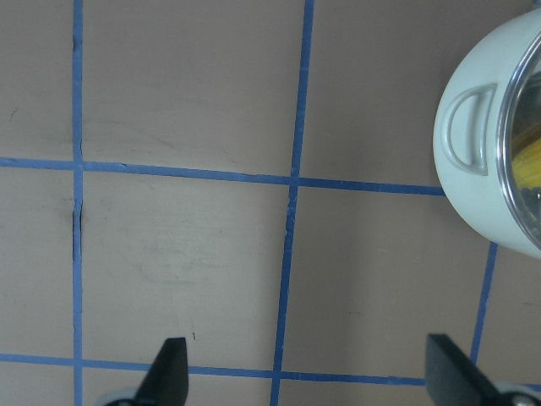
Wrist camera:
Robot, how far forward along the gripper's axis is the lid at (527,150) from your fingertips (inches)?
8.7 inches
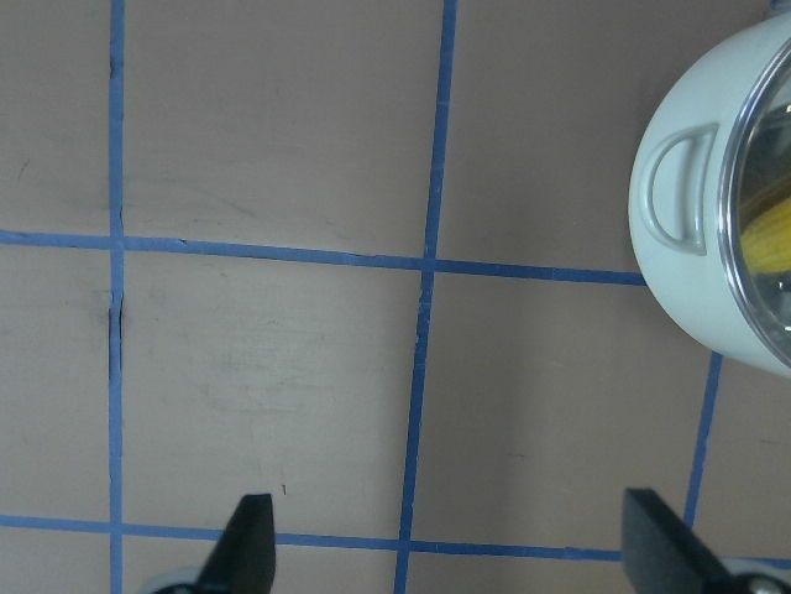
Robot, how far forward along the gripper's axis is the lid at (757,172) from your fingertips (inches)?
10.2 inches
